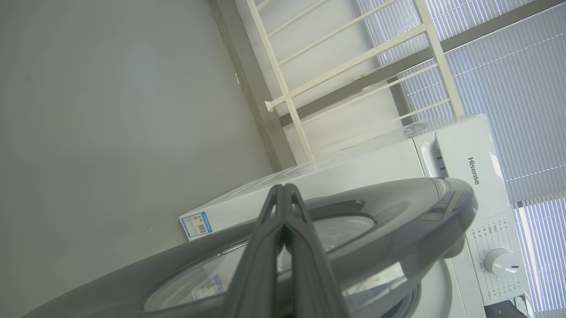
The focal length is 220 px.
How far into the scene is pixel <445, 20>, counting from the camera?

875 mm.

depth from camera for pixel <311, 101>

1085 mm.

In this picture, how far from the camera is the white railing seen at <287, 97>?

1047 mm.

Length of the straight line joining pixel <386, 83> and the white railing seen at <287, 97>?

451 mm.

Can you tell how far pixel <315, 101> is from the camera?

1079 mm.

